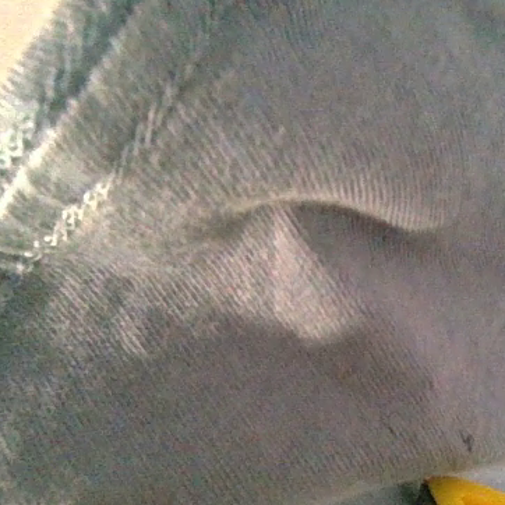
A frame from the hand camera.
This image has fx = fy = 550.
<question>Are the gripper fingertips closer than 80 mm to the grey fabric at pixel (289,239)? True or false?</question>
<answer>true</answer>
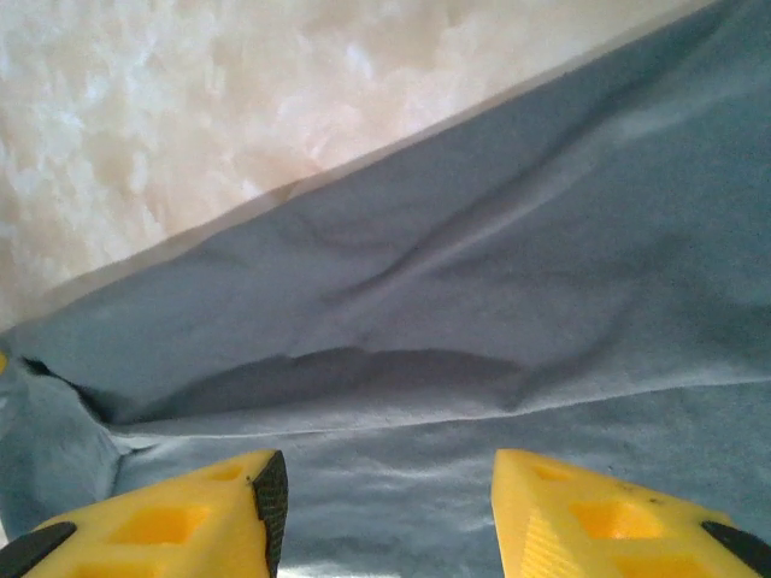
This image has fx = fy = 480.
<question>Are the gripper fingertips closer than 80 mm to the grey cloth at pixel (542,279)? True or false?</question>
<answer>false</answer>
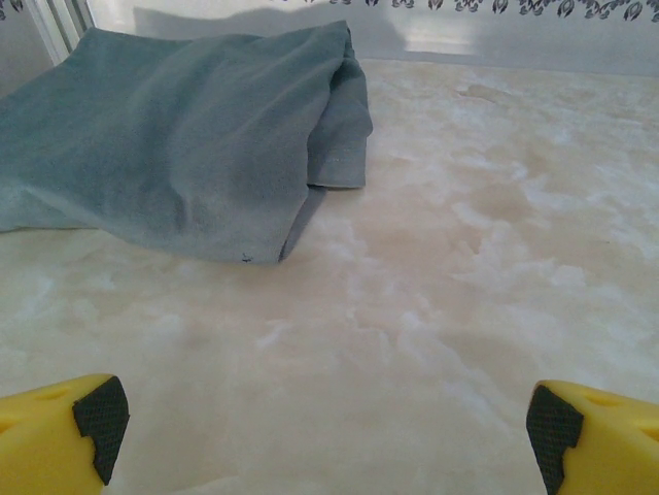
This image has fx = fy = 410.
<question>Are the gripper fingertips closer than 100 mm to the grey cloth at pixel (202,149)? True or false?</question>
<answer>false</answer>
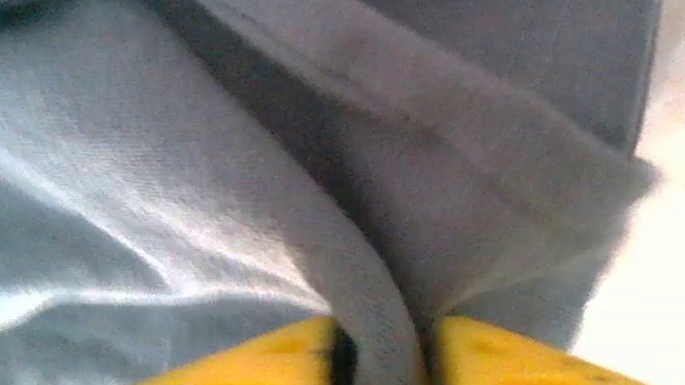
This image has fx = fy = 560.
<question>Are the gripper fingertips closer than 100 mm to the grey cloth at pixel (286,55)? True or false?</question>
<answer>true</answer>
